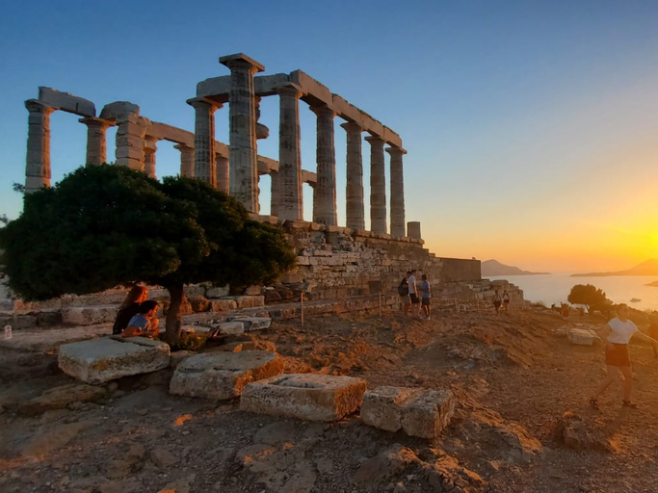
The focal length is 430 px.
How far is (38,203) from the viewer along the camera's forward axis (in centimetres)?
622

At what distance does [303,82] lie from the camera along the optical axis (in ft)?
57.6

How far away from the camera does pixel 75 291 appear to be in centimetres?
594

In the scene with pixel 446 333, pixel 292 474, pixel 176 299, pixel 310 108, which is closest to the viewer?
pixel 292 474

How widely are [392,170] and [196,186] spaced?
774 inches

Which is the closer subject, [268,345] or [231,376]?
[231,376]

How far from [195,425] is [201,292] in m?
9.07

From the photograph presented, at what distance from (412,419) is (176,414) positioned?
8.90 ft

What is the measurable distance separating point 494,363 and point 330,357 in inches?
132

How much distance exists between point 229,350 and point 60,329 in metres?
4.47

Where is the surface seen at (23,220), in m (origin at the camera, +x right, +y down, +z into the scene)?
(-4.30, -0.37, 6.14)

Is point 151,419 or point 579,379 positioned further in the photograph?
point 579,379

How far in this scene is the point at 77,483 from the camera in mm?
3543

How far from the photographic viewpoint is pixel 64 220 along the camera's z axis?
5.90 meters

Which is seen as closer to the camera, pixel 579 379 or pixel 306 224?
pixel 579 379

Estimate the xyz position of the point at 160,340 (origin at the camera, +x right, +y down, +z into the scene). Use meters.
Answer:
(-2.75, 1.53, 7.09)

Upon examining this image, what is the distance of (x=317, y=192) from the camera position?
19.7m

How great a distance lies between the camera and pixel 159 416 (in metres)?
4.99

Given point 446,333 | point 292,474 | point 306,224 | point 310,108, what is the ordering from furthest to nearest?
1. point 310,108
2. point 306,224
3. point 446,333
4. point 292,474

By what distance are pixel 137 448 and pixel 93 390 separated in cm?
166

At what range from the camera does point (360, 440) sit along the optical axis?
431 centimetres

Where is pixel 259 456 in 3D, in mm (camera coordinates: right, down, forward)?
(-639, 1941, 4004)

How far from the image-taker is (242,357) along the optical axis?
6203mm
